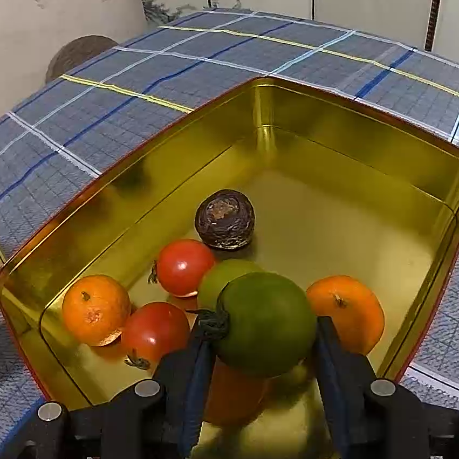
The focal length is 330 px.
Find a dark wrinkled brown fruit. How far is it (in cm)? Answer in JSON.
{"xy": [226, 216], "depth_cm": 18.2}
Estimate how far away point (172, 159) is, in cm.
21.0
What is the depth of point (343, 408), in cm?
7.2
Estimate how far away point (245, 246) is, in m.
0.196
